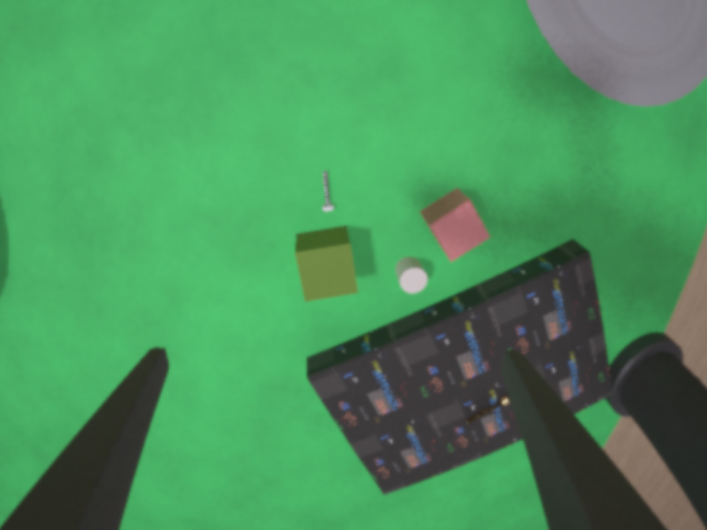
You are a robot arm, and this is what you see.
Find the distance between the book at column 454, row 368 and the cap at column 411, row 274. 85 mm
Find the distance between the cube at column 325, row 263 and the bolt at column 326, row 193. 47 mm
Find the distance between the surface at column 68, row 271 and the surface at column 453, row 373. 303 mm
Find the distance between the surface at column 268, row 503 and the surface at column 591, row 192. 407 mm
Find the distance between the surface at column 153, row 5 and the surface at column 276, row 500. 439 mm
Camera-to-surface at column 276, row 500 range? 434 mm
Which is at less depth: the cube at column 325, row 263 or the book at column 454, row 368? The cube
